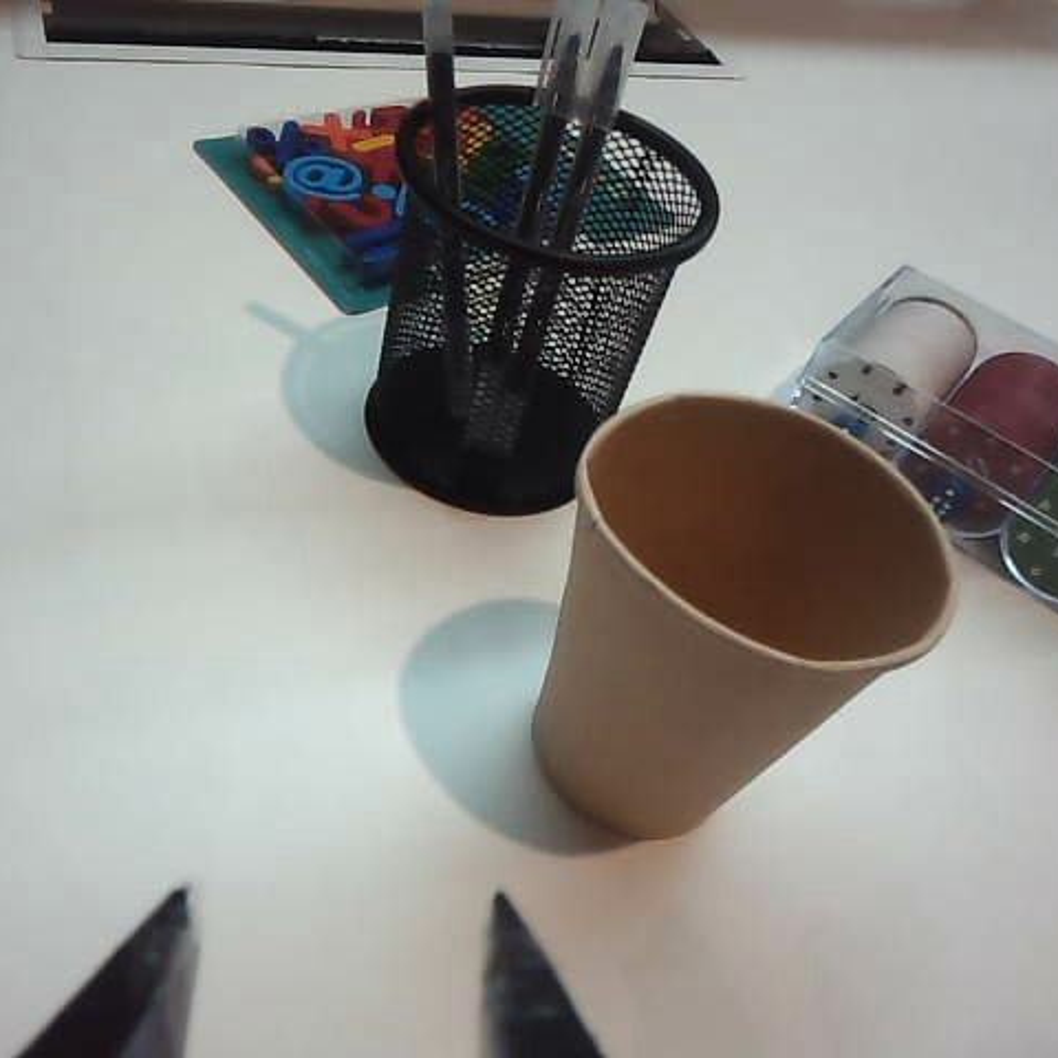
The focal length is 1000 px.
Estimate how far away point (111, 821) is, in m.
0.23
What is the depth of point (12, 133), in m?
0.42
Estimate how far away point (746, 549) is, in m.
0.25
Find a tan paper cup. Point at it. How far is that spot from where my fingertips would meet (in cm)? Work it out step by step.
Where the fingertips would meet: pixel (337, 932), depth ≈ 9.5 cm
Tan paper cup: pixel (757, 567), depth ≈ 24.7 cm
Ahead = object depth - fingertip depth = 24.7 - 9.5 = 15.2 cm
Right of the fingertips ≈ 8.8 cm
Down from the fingertips ≈ -2.9 cm
Straight-line distance = sqrt(ahead^2 + right^2 + down^2) = sqrt(15.2^2 + 8.8^2 + (-2.9)^2) = 17.8 cm
